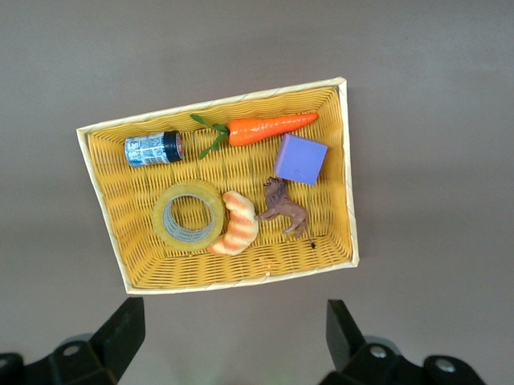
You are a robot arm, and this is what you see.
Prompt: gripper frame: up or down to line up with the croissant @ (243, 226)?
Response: down

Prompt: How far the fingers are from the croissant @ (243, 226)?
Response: 0.344 metres

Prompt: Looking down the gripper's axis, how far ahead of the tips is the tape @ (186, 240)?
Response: 0.340 metres

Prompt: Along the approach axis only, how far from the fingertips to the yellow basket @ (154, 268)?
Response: 0.380 metres

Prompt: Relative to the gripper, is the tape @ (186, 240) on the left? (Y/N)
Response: Y

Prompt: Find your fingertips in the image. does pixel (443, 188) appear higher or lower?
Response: higher

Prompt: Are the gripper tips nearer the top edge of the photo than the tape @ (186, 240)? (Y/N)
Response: N

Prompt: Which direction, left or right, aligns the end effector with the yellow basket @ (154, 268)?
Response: left

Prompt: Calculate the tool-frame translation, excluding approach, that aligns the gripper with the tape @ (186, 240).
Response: 0.104 metres to the left; 0.056 metres down

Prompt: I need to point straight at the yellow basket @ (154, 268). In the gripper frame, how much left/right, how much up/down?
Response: 0.172 metres to the left; 0.118 metres down

